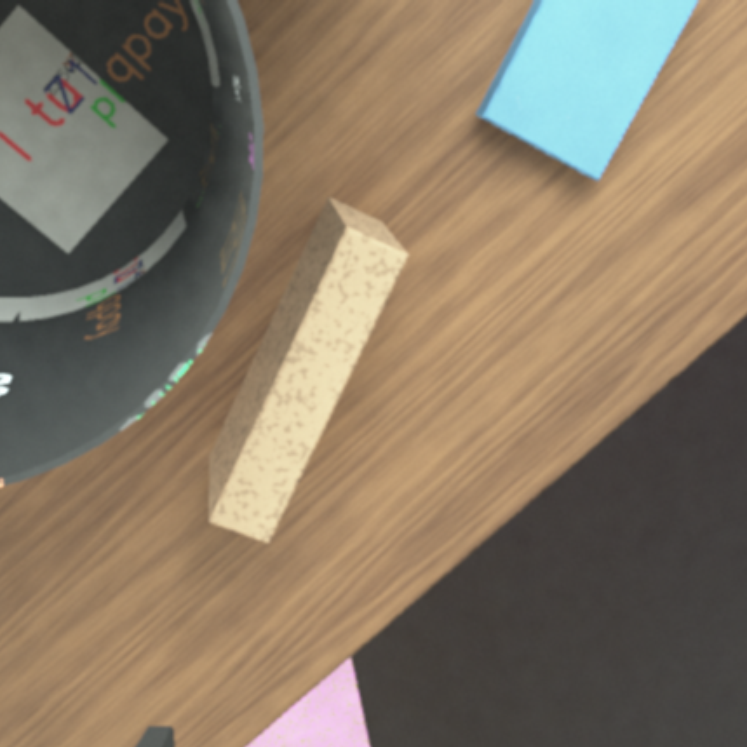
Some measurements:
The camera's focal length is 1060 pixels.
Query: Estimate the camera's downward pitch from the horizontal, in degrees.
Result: 70
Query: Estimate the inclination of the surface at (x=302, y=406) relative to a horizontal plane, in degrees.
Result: 0
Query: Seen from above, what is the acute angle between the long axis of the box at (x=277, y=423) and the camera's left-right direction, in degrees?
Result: 64
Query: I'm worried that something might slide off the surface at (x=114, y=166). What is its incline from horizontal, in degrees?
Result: 0
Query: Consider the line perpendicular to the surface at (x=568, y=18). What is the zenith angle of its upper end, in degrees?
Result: 0
